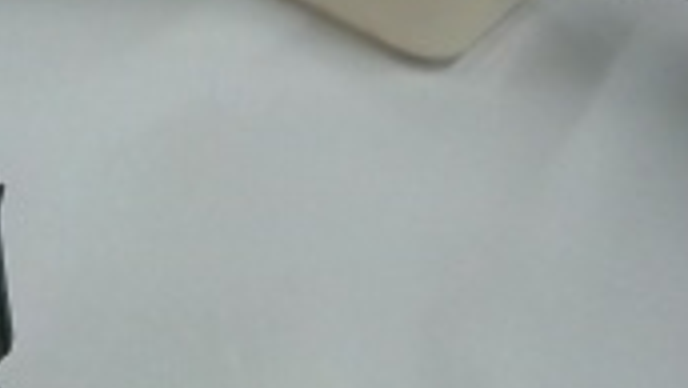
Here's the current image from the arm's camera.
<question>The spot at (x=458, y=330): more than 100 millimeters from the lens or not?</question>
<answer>yes</answer>
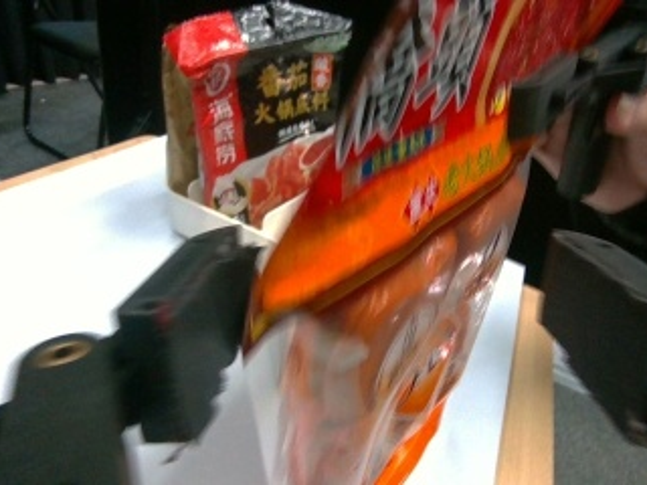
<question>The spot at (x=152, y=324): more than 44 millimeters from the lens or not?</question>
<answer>yes</answer>
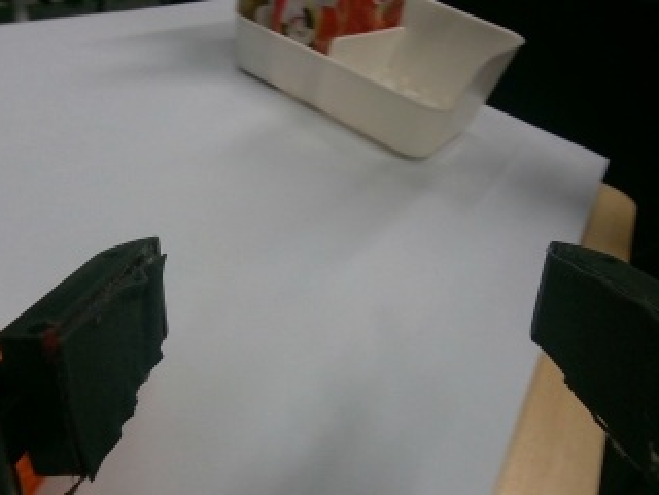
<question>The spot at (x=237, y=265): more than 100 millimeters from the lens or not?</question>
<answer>yes</answer>
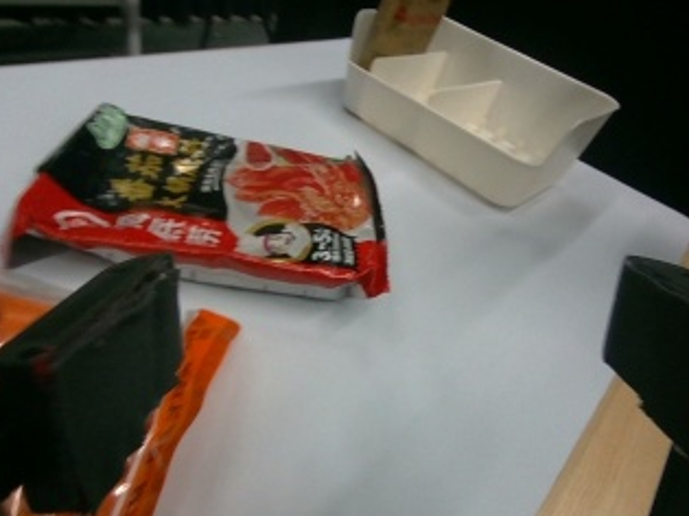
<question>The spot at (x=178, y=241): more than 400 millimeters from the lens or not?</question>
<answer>no</answer>
